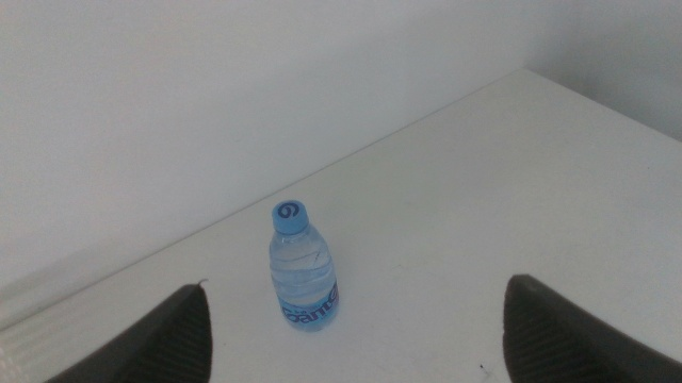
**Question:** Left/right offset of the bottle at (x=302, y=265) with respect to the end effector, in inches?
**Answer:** 1.6in left

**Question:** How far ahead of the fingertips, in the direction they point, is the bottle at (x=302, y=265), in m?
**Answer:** About 0.297m

